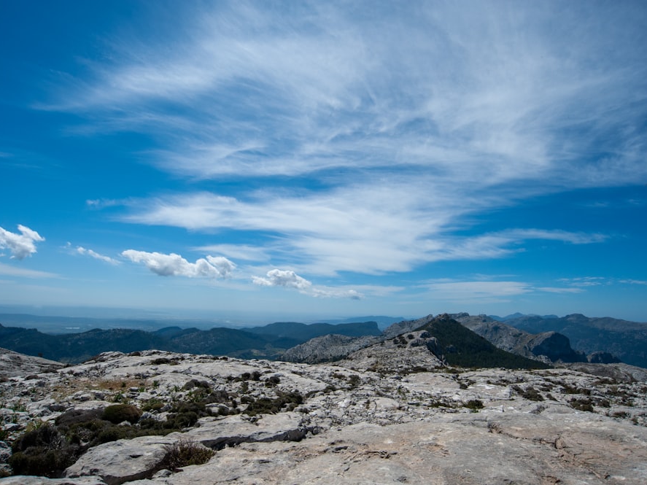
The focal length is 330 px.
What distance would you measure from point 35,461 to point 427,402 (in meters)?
23.1

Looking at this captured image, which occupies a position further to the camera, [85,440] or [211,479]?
[85,440]

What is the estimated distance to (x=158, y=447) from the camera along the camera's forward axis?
13.2m

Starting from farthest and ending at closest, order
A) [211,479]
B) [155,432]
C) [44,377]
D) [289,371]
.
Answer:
[289,371]
[44,377]
[155,432]
[211,479]

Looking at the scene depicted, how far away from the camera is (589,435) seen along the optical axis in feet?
42.6

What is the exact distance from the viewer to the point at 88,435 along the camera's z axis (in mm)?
15490

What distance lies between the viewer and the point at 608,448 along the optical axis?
11.9 meters

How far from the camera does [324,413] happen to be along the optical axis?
20.6 meters

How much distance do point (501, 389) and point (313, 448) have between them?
25721mm

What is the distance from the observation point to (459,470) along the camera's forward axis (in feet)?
34.8

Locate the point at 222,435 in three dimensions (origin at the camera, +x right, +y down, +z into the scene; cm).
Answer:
(-466, 894, 1525)

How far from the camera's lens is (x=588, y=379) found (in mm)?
38107

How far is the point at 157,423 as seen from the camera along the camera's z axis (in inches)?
707

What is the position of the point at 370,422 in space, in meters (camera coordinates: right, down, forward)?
(2.65, 10.35, 18.94)

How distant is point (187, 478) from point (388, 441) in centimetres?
762

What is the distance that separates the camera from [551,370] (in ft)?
158

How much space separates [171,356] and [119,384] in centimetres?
1869

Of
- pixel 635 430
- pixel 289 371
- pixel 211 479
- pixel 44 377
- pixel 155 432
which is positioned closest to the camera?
pixel 211 479

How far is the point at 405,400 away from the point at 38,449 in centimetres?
2213

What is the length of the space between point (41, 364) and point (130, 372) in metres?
17.2

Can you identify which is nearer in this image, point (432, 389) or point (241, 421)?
point (241, 421)

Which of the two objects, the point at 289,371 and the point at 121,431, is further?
the point at 289,371

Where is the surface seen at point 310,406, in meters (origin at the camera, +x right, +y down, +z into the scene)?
(-0.91, 11.27, 22.59)
